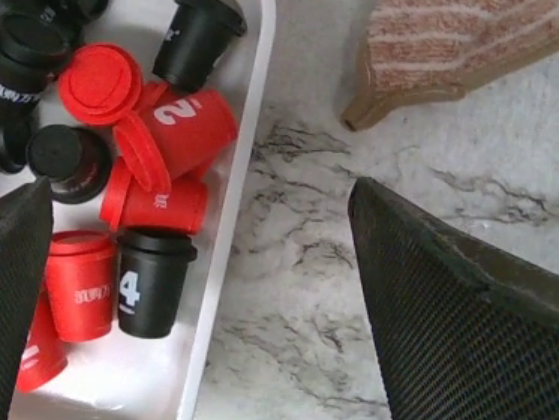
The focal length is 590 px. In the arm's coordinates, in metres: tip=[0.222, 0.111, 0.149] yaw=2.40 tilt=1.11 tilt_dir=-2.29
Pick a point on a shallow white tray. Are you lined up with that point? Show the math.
Shallow white tray: pixel (111, 419)
Spot straight below the gripper: (215, 230)
Offset right in the image ≈ -0.049 m
Offset up in the image ≈ -0.086 m
Image right, in the arm's axes = (cos(yaw), sin(yaw)) = (cos(2.40), sin(2.40)) = (-0.737, 0.675)
Image up, in the arm's axes = (-sin(yaw), cos(yaw)) = (-0.675, -0.737)
Move = offset right * image right + offset up * image up = -0.049 * (-0.737, 0.675) + (-0.086) * (-0.675, -0.737) = (0.094, 0.030) m
Target = tip + move = (0.222, 0.111) + (0.094, 0.030) = (0.316, 0.141) m
Distance to move = sqrt(0.094^2 + 0.030^2) = 0.099 m
Lined up (within 0.02 m)? 0.099 >= 0.02, so no
